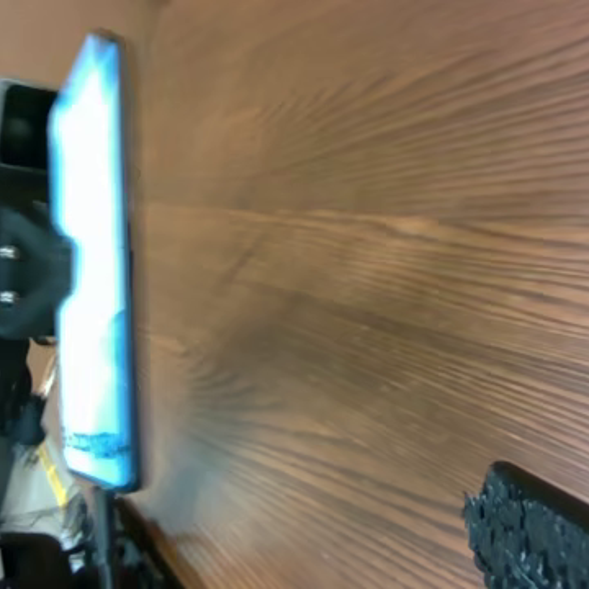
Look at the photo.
From the fingertips, the distance to the phone at pixel (89, 121) comes to 14 cm.
